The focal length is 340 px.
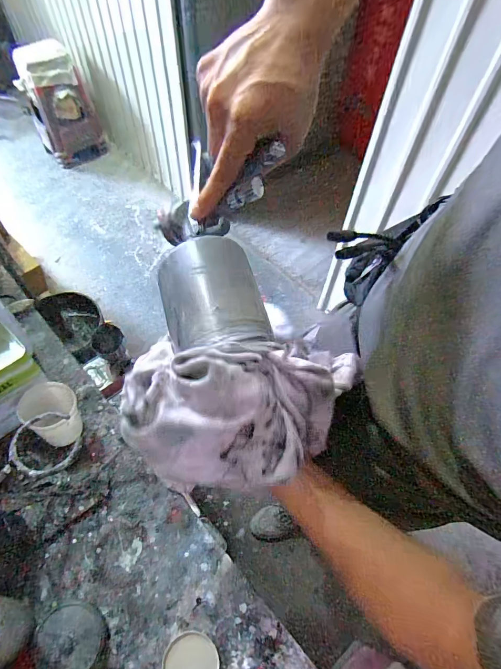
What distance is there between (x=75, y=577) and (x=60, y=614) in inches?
1.99

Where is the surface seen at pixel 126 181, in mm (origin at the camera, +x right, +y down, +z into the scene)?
(-769, -883, 2194)

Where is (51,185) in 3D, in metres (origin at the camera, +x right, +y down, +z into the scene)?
(-1.257, -0.894, 2.208)

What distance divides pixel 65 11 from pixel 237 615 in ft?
7.829

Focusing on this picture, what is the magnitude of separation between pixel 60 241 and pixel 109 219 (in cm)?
30.9

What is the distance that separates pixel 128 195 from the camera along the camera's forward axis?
2175 mm

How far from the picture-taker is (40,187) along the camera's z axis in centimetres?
216.7

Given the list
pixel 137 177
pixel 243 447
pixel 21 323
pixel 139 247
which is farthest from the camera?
pixel 137 177

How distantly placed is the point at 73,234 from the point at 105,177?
0.451 metres

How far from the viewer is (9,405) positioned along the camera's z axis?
1.803 ft

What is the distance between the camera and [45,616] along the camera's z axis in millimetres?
399

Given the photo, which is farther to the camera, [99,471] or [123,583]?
[99,471]

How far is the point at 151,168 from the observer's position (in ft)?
7.344

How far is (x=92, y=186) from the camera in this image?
86.60 inches

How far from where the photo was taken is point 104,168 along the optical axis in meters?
2.326

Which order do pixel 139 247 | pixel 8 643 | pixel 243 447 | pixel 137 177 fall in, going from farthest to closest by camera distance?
1. pixel 137 177
2. pixel 139 247
3. pixel 8 643
4. pixel 243 447

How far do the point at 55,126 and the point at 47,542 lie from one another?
2.372m

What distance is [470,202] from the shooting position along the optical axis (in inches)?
9.98

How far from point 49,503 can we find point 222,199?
532 mm

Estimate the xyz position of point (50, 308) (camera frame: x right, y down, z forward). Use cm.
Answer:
(-73.0, -8.3, 119.7)

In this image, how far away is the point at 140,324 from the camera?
5.332ft

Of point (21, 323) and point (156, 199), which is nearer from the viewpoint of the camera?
point (21, 323)
